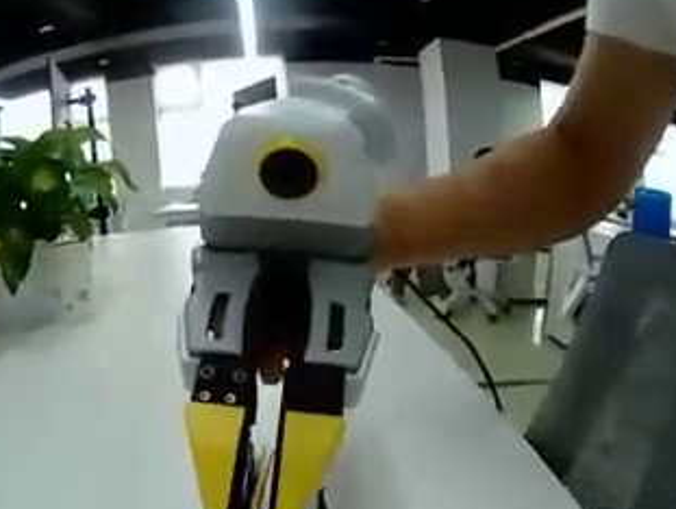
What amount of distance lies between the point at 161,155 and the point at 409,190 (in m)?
5.509

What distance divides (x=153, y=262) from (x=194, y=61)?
16.606 feet

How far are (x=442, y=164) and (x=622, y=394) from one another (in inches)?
200.73

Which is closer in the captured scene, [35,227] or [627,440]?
[627,440]

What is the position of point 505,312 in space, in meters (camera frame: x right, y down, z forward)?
(1.325, 0.383, 3.432)

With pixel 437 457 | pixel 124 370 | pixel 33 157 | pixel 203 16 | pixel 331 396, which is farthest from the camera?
pixel 203 16

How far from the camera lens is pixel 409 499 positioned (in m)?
0.239

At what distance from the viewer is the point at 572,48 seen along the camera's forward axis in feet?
15.527

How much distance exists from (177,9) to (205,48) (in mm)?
1095

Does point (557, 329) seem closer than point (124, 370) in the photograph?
No

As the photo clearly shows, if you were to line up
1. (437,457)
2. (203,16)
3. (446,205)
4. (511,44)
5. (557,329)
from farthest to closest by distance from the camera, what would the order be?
(511,44), (203,16), (557,329), (446,205), (437,457)

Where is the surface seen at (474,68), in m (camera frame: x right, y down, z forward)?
(1.674, -2.256, 4.980)

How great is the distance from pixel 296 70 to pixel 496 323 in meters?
3.950

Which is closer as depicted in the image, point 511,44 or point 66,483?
point 66,483

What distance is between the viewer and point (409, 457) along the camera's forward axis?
0.283 meters

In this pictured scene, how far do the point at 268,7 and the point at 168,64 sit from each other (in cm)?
165.0

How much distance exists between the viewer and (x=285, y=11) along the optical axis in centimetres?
445.3

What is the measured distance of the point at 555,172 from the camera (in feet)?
1.060

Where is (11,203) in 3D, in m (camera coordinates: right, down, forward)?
(-0.427, -0.096, 0.507)

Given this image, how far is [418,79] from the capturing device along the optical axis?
5.743 m

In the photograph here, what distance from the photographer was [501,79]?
16.871 feet

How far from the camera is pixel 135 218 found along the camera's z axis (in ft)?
17.100

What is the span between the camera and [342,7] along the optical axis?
440.3cm
